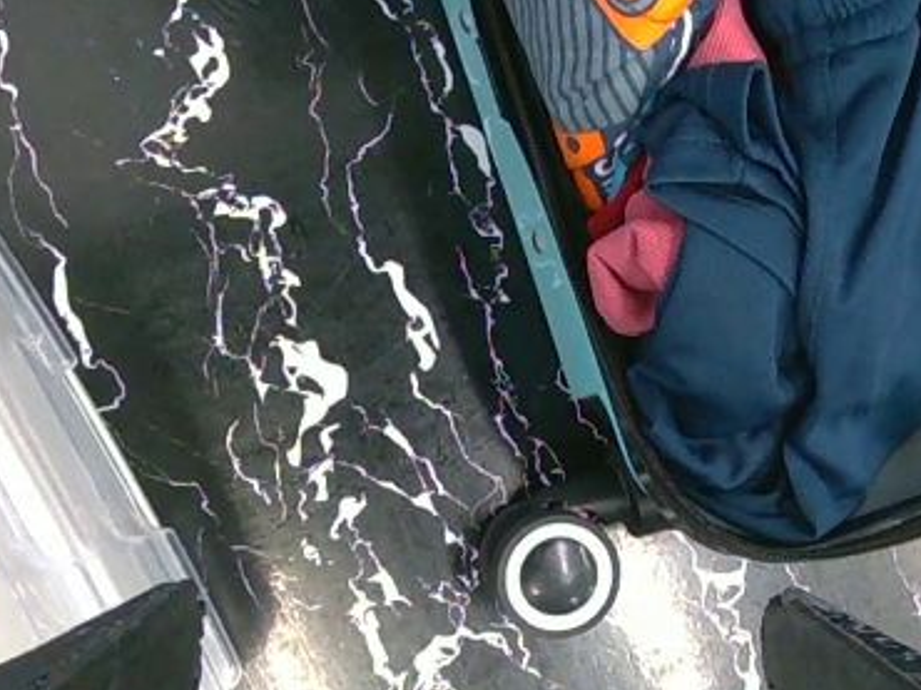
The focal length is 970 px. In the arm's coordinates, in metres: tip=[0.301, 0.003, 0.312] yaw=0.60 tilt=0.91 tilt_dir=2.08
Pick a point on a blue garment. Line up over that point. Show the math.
Blue garment: pixel (877, 190)
Where the gripper would land: (408, 550)
Gap right in the image ≈ 0.135 m
Gap up in the image ≈ 0.116 m
Image right, in the arm's axes = (cos(yaw), sin(yaw)) = (cos(0.60), sin(0.60)) = (0.825, 0.565)
Image up, in the arm's axes = (-sin(yaw), cos(yaw)) = (-0.565, 0.825)
Move = gap right × image right + gap up × image up = 0.135 × (0.825, 0.565) + 0.116 × (-0.565, 0.825) = (0.046, 0.172) m
Goal = tip + move = (0.301, 0.003) + (0.046, 0.172) = (0.347, 0.175) m
Distance to move = √(0.046² + 0.172²) = 0.178 m
Lined up before the move (within 0.02 m)? 0.178 ≥ 0.02, so no
